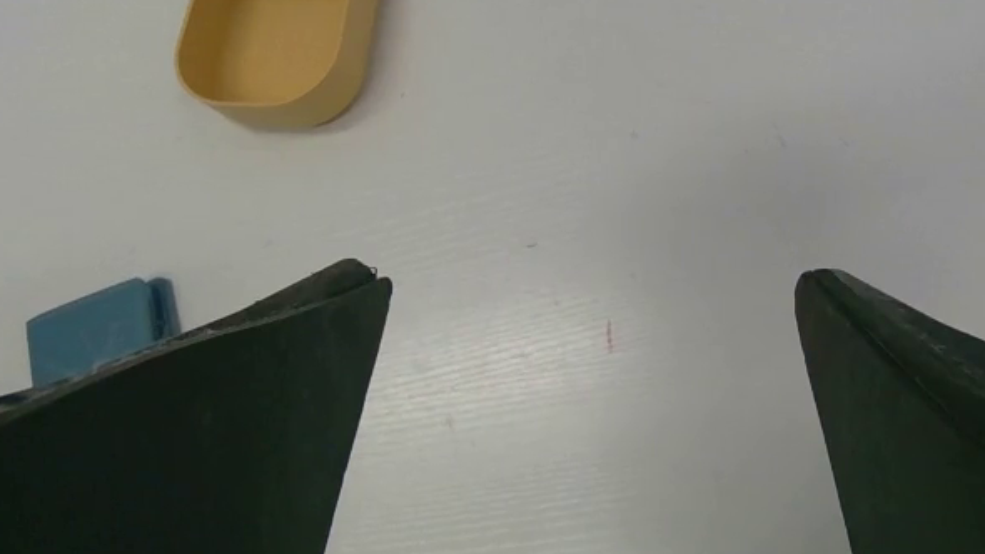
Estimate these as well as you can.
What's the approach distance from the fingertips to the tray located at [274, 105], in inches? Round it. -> About 8 in
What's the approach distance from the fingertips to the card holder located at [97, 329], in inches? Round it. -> About 4 in
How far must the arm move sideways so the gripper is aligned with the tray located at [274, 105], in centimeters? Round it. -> 18 cm to the left
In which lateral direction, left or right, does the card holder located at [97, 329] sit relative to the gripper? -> Left
